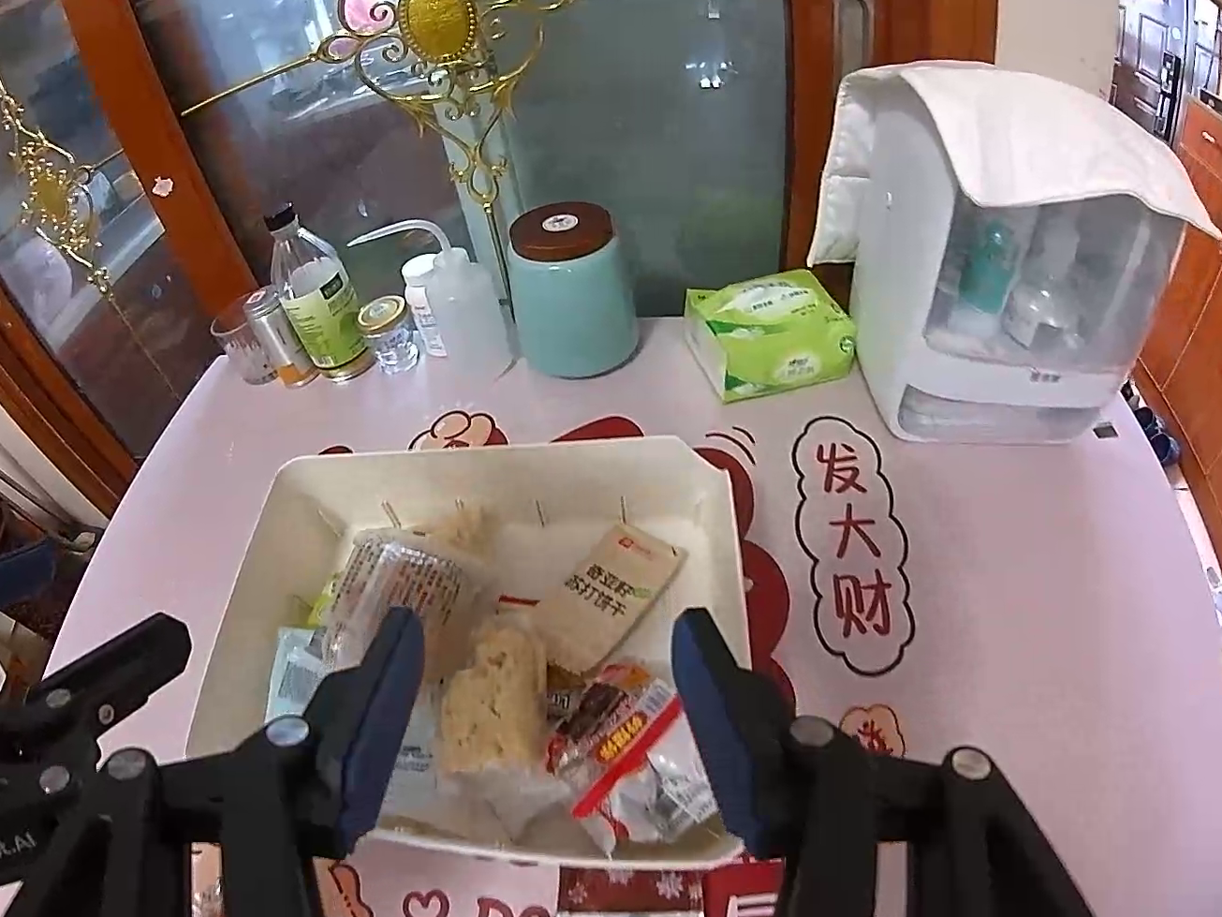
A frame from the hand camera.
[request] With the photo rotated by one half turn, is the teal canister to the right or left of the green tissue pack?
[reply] Right
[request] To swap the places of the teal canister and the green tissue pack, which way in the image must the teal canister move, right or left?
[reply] Right
